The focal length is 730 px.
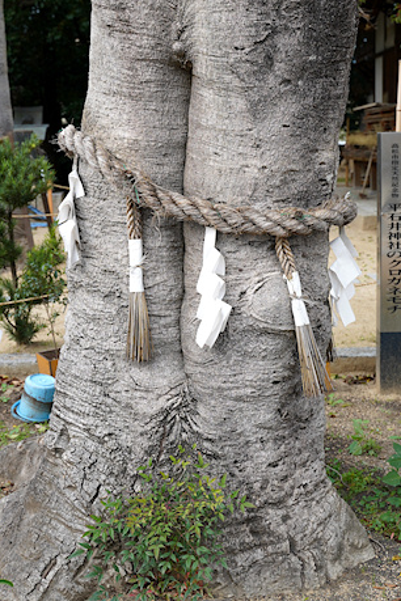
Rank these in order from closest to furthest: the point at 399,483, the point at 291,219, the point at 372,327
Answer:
the point at 291,219, the point at 399,483, the point at 372,327

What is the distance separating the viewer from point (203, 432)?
2.57 metres

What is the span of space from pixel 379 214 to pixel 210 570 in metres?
2.74

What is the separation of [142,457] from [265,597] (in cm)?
61

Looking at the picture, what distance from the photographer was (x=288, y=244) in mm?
2438

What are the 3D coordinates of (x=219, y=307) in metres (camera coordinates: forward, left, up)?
(2.36, -0.06, -0.02)

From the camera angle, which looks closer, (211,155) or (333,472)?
(211,155)

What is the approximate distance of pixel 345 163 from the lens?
44.7ft

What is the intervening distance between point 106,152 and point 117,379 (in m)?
0.79

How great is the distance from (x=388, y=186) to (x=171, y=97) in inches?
88.0

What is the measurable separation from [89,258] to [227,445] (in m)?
0.82

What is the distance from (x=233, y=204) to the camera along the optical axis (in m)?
2.43

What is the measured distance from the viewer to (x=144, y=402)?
102 inches

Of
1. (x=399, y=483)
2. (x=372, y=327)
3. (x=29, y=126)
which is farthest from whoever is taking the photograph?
(x=29, y=126)

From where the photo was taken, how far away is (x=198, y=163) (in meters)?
2.49

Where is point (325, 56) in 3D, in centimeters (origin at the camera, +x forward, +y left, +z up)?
(232, -40, 78)

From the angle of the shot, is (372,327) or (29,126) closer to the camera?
(372,327)

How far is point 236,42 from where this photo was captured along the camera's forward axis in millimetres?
2264

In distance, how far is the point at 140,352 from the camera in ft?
8.34

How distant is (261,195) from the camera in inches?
95.1

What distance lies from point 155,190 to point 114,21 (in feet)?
1.97

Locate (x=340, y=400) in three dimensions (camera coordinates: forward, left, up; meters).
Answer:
(4.24, -0.80, -0.56)

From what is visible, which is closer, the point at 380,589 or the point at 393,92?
the point at 380,589
